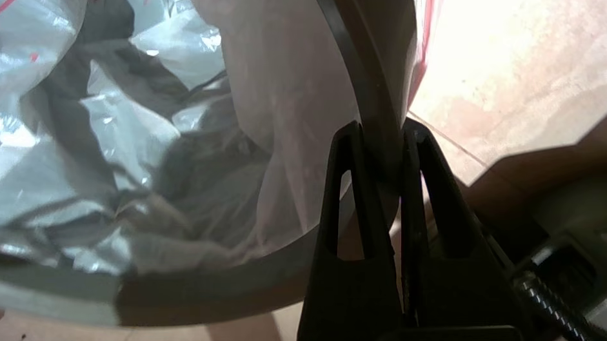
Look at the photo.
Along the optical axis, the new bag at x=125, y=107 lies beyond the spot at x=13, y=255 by 68 millimeters.
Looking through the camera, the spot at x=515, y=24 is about 447 millimeters away.
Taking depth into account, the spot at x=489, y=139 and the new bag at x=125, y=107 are 421 millimeters apart.
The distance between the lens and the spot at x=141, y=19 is 389 millimeters.
